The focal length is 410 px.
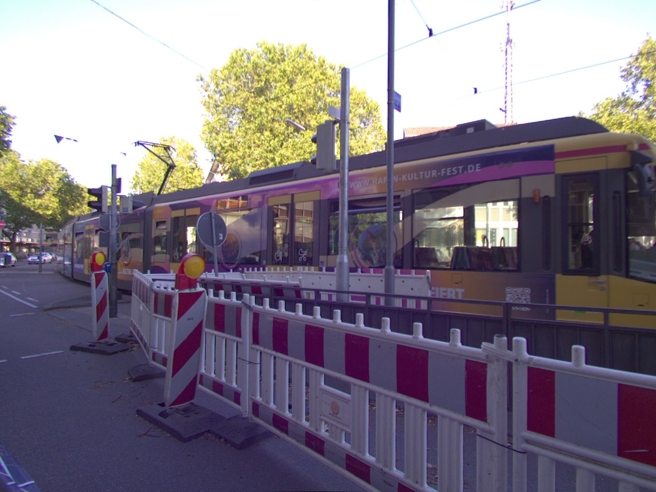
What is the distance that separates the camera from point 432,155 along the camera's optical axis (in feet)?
21.3

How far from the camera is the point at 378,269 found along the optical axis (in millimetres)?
6940

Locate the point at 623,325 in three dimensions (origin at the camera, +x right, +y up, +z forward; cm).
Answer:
(360, -94, 508)

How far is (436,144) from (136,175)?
213 feet

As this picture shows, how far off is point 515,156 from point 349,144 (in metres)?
2.45

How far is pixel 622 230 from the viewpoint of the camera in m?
6.51

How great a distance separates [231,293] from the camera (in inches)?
225

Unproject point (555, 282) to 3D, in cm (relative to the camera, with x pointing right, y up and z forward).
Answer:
(293, -46, 536)

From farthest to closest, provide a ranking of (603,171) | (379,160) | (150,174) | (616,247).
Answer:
1. (150,174)
2. (379,160)
3. (616,247)
4. (603,171)

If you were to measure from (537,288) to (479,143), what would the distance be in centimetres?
219

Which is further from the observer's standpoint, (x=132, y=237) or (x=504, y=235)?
(x=132, y=237)

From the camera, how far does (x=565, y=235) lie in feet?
17.5

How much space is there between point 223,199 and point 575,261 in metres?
7.46

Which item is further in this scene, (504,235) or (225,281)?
(225,281)

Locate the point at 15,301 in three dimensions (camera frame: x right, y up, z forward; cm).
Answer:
(-937, -163, 1201)

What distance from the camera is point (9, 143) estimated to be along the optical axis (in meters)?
36.6

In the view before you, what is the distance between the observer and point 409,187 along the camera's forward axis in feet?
21.7

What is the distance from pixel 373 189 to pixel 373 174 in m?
0.26

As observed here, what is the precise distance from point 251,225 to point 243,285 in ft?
12.1

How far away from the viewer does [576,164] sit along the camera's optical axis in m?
5.30

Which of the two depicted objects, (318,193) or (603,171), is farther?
(318,193)

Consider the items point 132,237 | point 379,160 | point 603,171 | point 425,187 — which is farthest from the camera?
point 132,237

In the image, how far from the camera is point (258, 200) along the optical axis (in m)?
9.06
